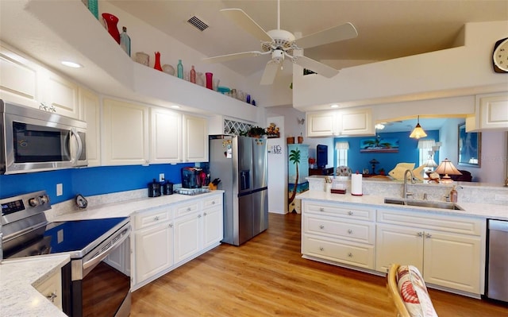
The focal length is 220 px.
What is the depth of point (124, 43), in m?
2.33
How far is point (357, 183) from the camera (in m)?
3.07
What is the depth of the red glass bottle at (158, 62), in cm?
286.3
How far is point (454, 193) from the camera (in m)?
2.65
